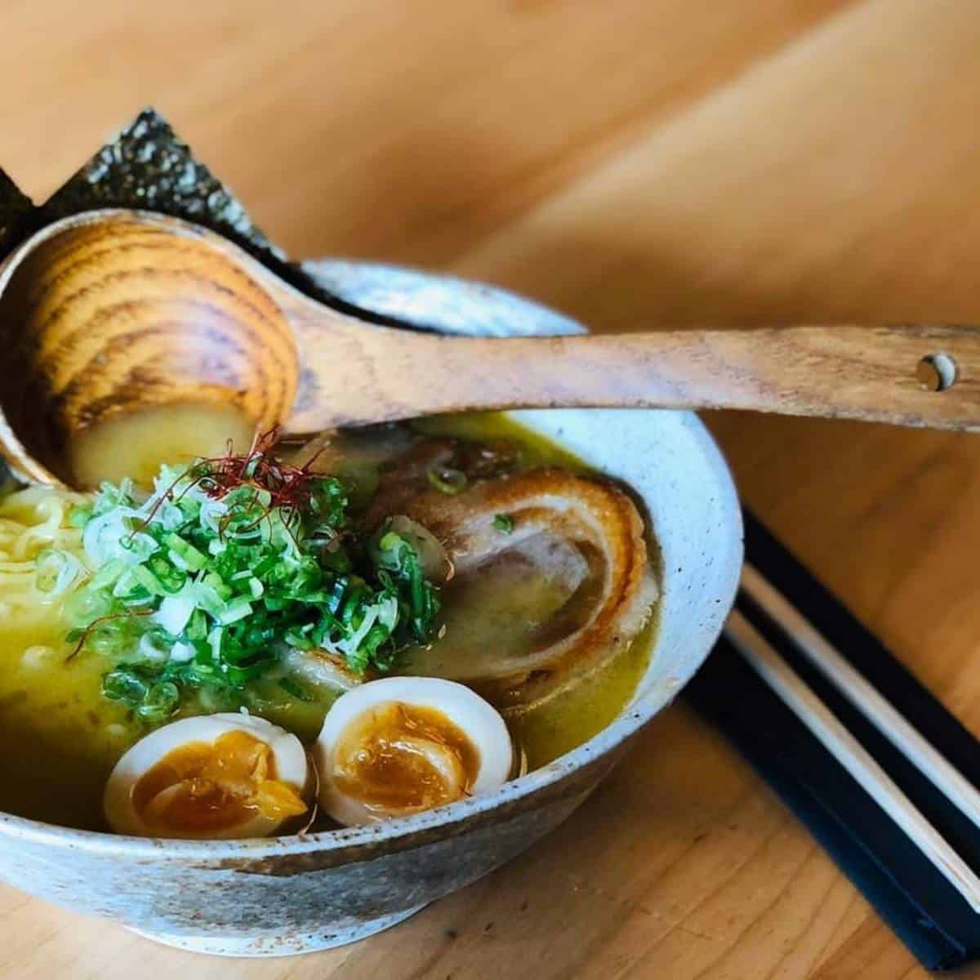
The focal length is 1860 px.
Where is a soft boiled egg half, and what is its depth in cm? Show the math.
Location: (209, 779)
Edge pixels: (104, 793), (309, 768)
Apparent span = sqrt((309 - 104)^2 + (793 - 768)^2) = 207 px
Physical span: about 4.7 cm
Distance = focal length * physical span / apparent span = 1860 * 4.7 / 207 = 42.2 cm
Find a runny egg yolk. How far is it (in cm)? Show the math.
Location: (214, 786)
Edge pixels: (131, 798), (288, 784)
Apparent span = sqrt((288 - 131)^2 + (798 - 784)^2) = 158 px
Physical span: about 3.6 cm
Distance = focal length * physical span / apparent span = 1860 * 3.6 / 158 = 42.4 cm
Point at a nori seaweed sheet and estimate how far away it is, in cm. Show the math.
Location: (157, 185)
Edge pixels: (84, 166), (282, 251)
Apparent span = sqrt((282 - 84)^2 + (251 - 166)^2) = 215 px
Physical span: about 6.0 cm
Distance = focal length * physical span / apparent span = 1860 * 6.0 / 215 = 51.9 cm
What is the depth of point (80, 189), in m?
0.515
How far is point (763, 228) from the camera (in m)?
0.679
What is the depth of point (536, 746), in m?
0.452
